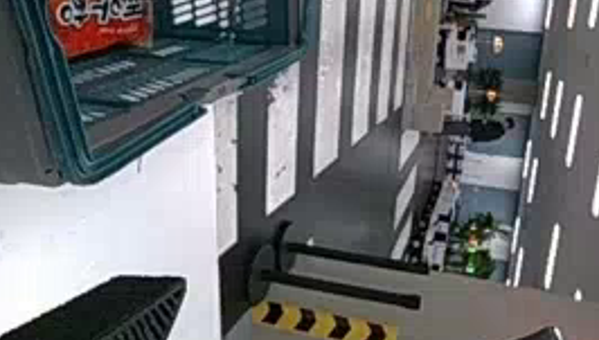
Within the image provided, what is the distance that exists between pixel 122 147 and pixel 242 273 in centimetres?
238.8

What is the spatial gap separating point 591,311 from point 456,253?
7.592m

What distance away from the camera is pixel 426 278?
10.071ft

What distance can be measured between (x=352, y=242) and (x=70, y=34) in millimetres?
4597

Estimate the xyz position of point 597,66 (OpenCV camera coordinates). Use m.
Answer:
(4.383, -1.516, 6.562)

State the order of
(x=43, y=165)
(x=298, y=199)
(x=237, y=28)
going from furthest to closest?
(x=298, y=199) > (x=237, y=28) > (x=43, y=165)

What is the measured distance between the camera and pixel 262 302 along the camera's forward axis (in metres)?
2.778

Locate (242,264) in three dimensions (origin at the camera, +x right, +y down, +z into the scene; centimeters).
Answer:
(-27.7, 47.3, 256.2)

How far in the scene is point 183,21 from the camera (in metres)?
0.499

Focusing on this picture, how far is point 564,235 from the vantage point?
7.450m

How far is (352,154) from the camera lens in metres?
4.335

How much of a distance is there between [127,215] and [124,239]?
2.5cm

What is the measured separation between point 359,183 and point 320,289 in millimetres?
2292

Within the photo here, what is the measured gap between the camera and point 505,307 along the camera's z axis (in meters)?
2.775

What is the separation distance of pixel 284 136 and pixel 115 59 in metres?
2.379

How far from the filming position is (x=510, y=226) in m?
12.623

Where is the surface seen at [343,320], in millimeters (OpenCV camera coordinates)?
(238, 788, 2603)

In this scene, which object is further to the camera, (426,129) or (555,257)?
(555,257)

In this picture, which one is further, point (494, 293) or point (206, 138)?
point (494, 293)

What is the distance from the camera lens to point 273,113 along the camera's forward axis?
2635mm

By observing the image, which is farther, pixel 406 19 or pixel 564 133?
pixel 564 133

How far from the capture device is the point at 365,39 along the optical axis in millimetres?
4113

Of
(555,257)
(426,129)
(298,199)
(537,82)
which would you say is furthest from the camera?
(537,82)
